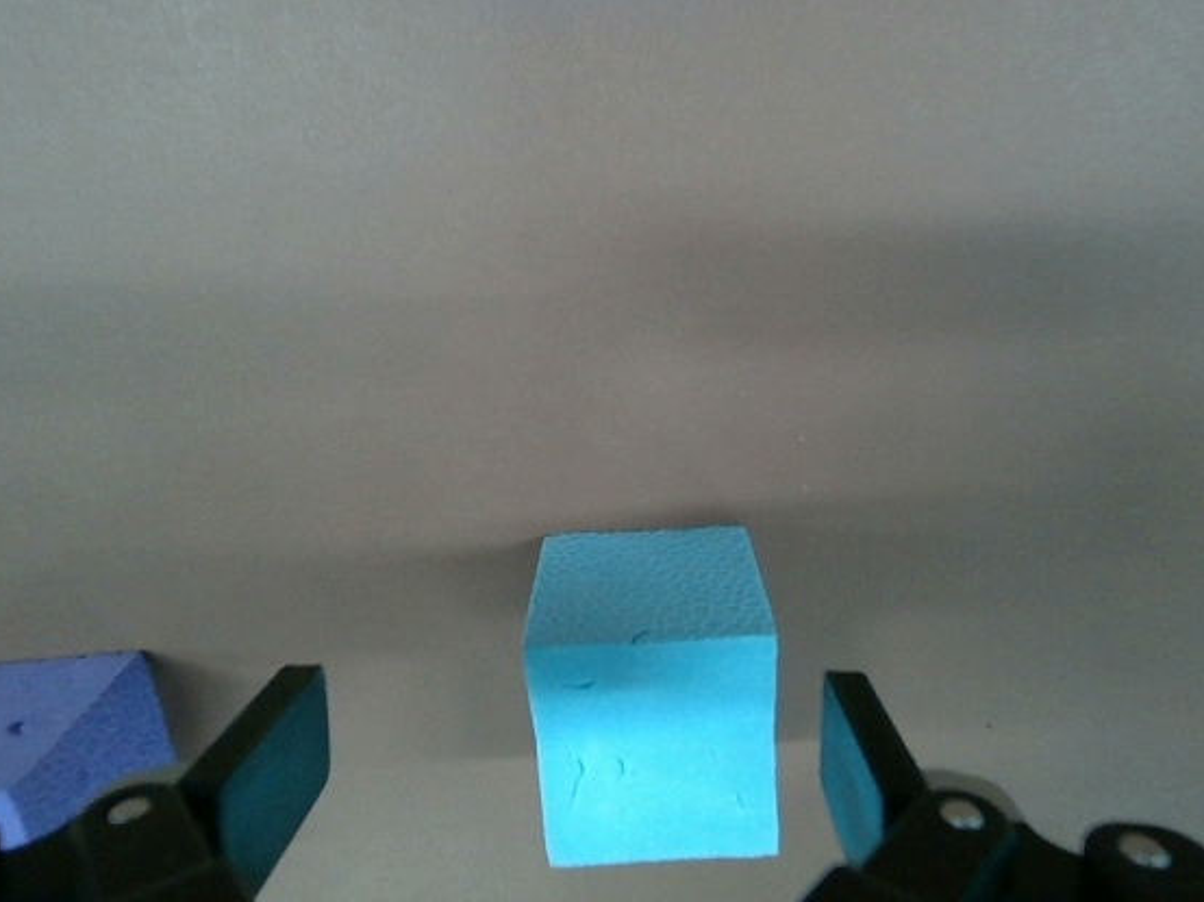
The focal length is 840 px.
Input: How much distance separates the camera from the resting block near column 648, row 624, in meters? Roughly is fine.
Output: 0.20 meters
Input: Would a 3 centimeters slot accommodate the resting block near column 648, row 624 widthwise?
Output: no
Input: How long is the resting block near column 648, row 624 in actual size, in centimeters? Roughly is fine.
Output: 8 centimeters
